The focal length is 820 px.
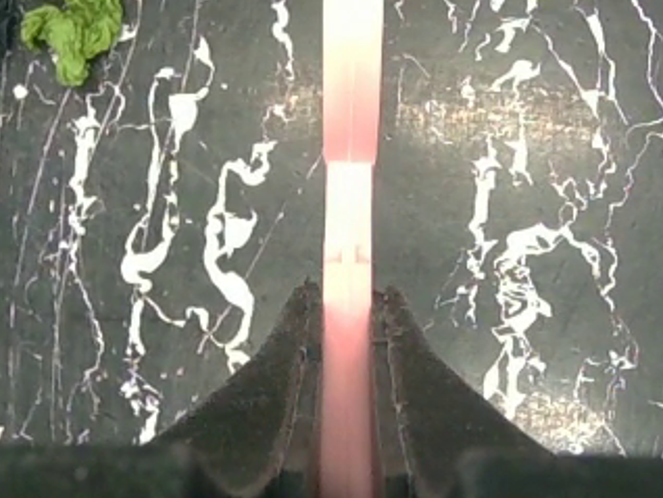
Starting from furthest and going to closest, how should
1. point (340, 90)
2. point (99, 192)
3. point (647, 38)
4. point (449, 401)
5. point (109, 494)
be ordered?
point (99, 192) → point (647, 38) → point (340, 90) → point (449, 401) → point (109, 494)

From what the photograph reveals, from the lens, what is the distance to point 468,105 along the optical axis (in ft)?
1.228

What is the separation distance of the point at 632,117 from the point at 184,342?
9.22 inches

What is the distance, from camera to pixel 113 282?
39.5 cm

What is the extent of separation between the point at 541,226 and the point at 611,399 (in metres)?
0.087

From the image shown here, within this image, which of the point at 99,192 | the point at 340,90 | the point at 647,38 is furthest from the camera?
the point at 99,192

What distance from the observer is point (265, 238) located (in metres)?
0.387

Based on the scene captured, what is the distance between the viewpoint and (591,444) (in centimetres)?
38.1

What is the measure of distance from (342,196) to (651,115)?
283mm

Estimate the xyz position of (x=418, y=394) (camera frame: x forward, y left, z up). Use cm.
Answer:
(9.6, -1.0, -1.7)

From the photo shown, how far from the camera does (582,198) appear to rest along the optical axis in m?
0.373

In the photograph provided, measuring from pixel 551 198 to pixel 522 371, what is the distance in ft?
0.267

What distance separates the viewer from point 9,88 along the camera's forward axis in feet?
1.287

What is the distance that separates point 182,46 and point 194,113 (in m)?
0.032

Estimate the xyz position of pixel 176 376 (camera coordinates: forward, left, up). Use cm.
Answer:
(39.6, 7.4, -6.0)

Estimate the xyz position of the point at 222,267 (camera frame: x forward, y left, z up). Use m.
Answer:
(0.390, 0.051, -0.009)

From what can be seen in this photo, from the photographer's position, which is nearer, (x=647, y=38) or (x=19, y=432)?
(x=647, y=38)

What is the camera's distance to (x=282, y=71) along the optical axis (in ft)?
1.248

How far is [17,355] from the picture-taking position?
40.1 cm

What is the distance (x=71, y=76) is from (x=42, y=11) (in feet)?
0.110

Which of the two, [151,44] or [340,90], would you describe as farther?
[151,44]

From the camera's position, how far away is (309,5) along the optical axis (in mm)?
377
